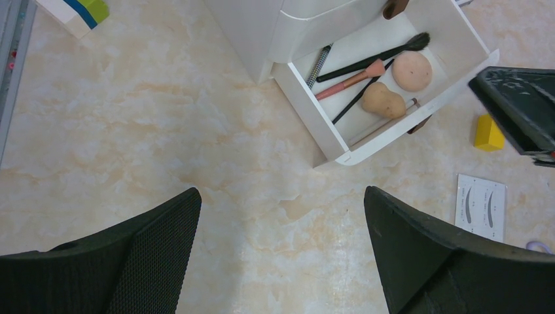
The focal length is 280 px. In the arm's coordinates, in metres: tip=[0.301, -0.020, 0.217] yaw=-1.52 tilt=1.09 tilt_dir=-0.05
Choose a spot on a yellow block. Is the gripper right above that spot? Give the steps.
Yellow block: at (488, 133)
Where the gripper would land: (250, 206)
Gap right in the image ≈ 0.334 m
Gap up in the image ≈ 0.105 m
Image right, in the arm's axes = (cos(yaw), sin(yaw)) = (cos(-1.52), sin(-1.52)) = (0.051, -0.999)
Image up, in the arm's axes = (-sin(yaw), cos(yaw)) = (0.999, 0.051)
Move = gap right × image right + gap up × image up = 0.334 × (0.051, -0.999) + 0.105 × (0.999, 0.051) = (0.122, -0.328) m
Target = tip + move = (0.301, -0.020) + (0.122, -0.328) = (0.423, -0.348) m
Distance to move = √(0.122² + (-0.328)²) = 0.350 m
Lined up (within 0.02 m)? 0.350 ≥ 0.02, so no
